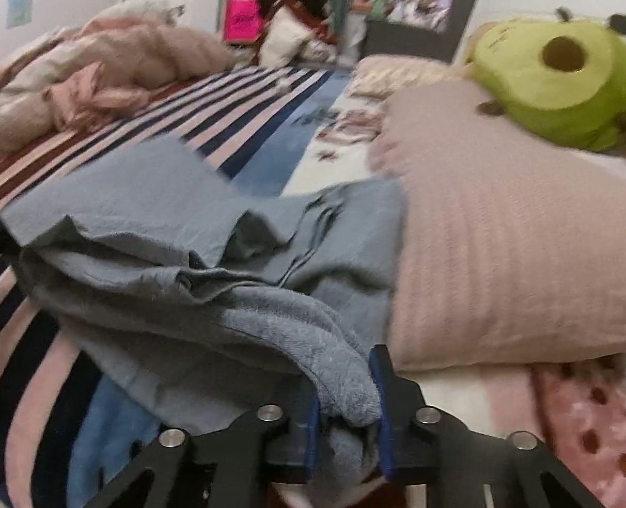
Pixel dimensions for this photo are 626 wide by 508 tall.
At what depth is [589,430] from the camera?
11.9cm

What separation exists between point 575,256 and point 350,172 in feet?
0.931

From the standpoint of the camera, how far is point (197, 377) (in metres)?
0.144

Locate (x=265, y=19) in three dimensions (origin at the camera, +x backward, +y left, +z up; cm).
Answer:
(-166.1, 35.0, 154.4)

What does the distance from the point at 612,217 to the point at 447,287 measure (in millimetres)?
151

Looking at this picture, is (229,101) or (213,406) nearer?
(213,406)

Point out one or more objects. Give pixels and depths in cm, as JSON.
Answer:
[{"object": "pink pillow", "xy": [532, 252], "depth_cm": 15.2}]

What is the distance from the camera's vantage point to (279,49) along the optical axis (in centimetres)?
165.3

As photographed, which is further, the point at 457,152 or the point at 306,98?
the point at 306,98

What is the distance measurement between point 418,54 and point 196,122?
111.6 centimetres

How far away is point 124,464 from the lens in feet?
0.391

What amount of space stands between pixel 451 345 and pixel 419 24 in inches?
59.06

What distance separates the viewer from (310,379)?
3.76 inches

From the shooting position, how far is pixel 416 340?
6.20 inches

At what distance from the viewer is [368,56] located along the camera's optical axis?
1170mm

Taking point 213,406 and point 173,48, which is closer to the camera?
point 213,406

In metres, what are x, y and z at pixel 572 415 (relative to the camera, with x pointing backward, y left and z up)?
(-0.131, -0.161, -0.101)

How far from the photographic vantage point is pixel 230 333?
0.120 m
